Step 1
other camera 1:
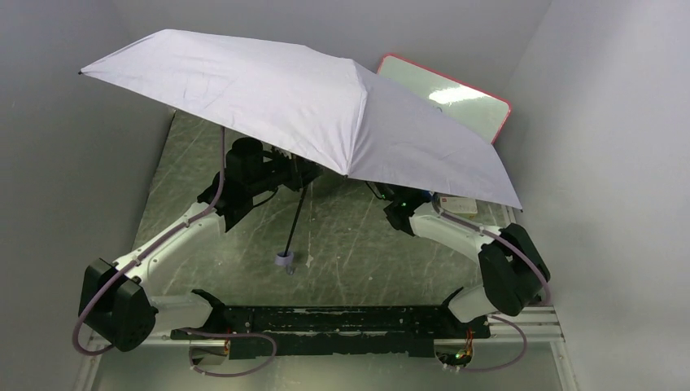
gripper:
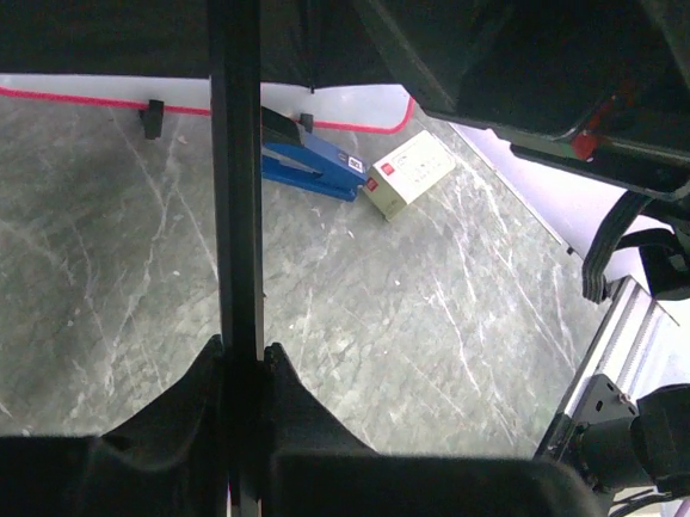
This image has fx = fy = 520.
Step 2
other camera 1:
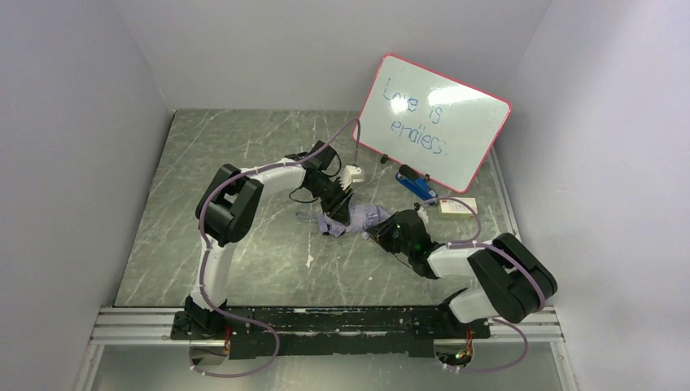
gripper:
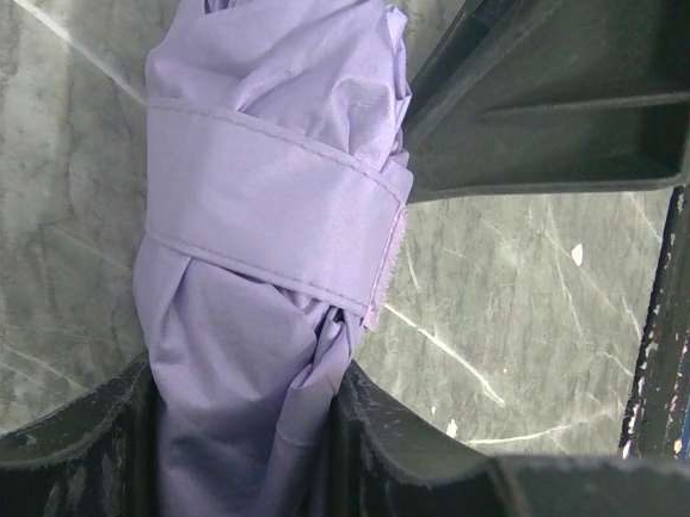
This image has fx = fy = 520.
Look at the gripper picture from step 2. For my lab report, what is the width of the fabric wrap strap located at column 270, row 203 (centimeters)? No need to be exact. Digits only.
3
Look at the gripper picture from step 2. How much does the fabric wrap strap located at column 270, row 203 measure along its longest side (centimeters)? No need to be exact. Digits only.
6
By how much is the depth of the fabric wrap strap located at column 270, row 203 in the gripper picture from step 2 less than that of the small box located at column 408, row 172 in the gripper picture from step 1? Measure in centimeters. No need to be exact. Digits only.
44
